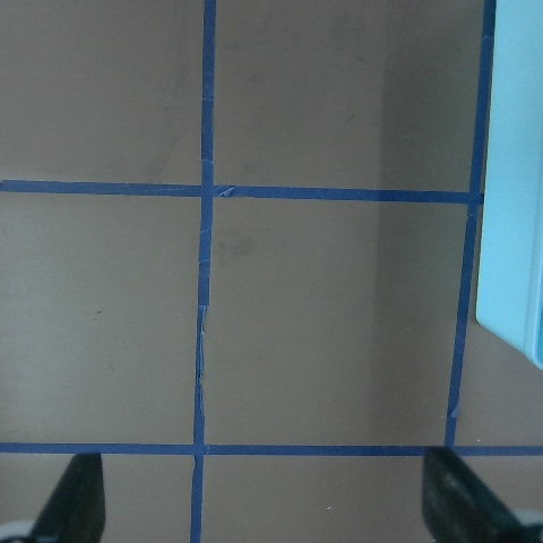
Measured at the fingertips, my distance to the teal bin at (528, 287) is 33.1cm.
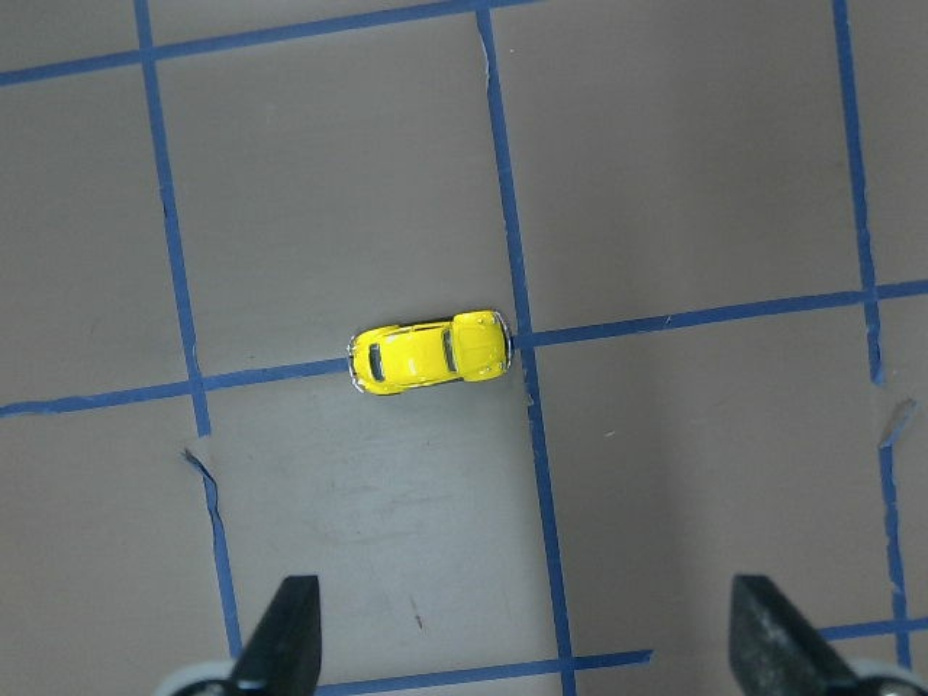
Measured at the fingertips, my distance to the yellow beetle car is 29.4cm.
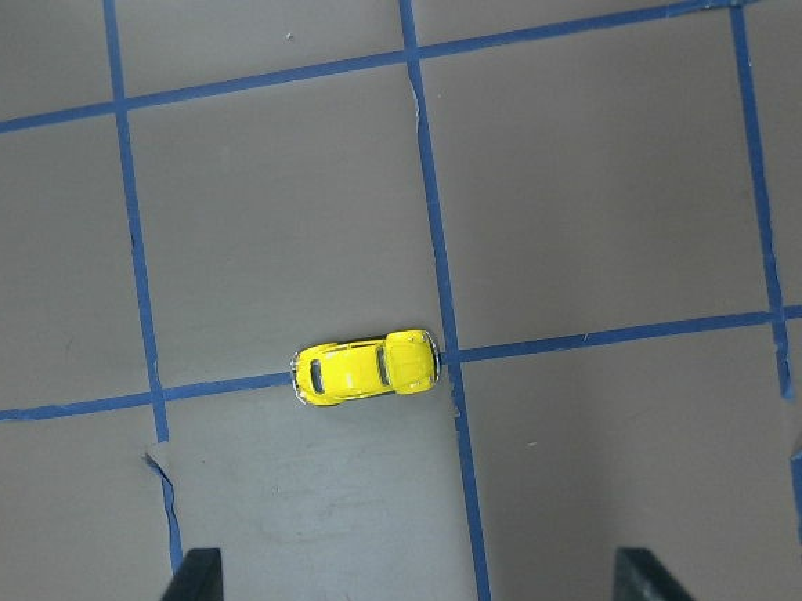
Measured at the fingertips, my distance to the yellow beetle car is 31.4cm.
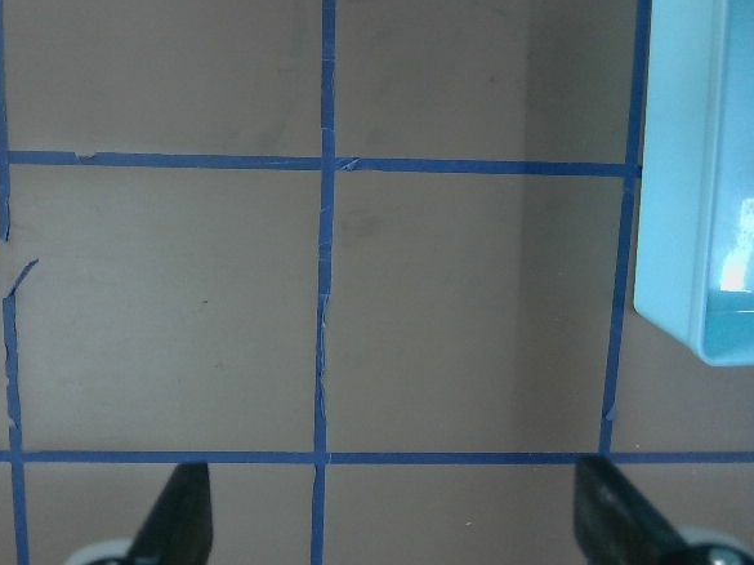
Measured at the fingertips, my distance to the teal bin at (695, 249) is 33.4cm.
